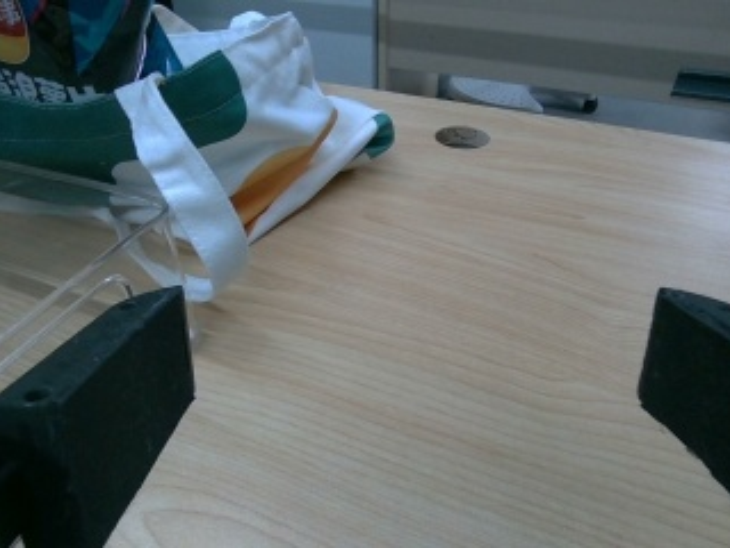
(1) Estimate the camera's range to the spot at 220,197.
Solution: 22.1 centimeters
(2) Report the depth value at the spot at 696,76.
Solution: 115.5 centimeters
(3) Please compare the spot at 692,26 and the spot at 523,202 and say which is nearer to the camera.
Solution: the spot at 523,202
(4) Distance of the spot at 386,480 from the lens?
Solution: 19.5 centimeters
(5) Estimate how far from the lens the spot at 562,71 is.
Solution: 128.3 centimeters
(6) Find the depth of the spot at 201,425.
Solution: 21.6 centimeters
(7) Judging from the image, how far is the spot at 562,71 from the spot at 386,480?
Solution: 134.6 centimeters
